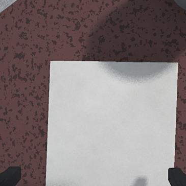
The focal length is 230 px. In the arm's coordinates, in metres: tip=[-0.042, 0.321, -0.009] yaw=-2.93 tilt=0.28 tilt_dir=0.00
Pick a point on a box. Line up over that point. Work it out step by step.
Box: pixel (112, 129)
Going straight down, the gripper lands at: (117, 147)
Error right in the image ≈ -0.005 m
Error up in the image ≈ 0.015 m
Image right, in the arm's axes = (cos(yaw), sin(yaw)) = (cos(-2.93), sin(-2.93)) = (-0.978, -0.210)
Image up, in the arm's axes = (-sin(yaw), cos(yaw)) = (0.210, -0.978)
Move = error right · image right + error up · image up = -0.005 · (-0.978, -0.210) + 0.015 · (0.210, -0.978) = (0.008, -0.014) m
Target = tip + move = (-0.042, 0.321) + (0.008, -0.014) = (-0.034, 0.307) m
Distance to move = √(0.008² + (-0.014)²) = 0.016 m
Already lined up (within 0.02 m)? 0.016 < 0.02, so yes
